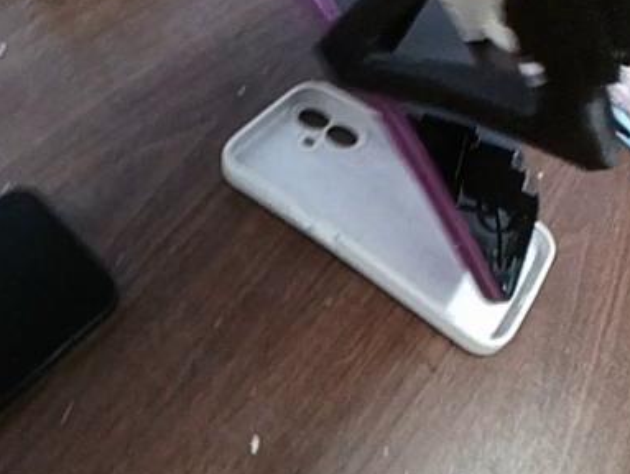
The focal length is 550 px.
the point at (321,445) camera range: 0.189 m
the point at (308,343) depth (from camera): 0.211 m
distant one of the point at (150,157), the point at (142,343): the point at (150,157)
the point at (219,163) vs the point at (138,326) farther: the point at (219,163)
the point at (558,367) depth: 0.222 m
